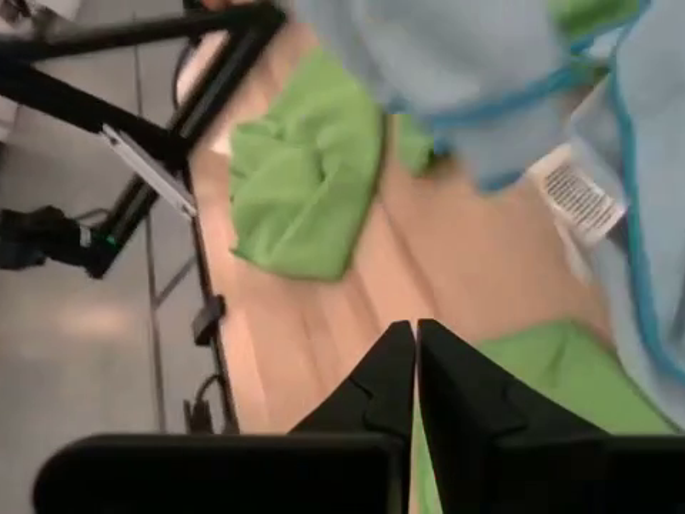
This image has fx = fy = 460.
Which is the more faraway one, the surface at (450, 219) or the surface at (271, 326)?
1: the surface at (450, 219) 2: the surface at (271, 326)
2
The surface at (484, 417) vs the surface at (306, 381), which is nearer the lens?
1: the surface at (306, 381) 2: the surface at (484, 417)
2
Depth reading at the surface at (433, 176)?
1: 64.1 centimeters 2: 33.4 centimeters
2
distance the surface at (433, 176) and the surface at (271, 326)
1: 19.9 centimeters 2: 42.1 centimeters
1
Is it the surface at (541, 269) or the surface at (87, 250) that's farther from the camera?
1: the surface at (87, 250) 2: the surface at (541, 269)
1
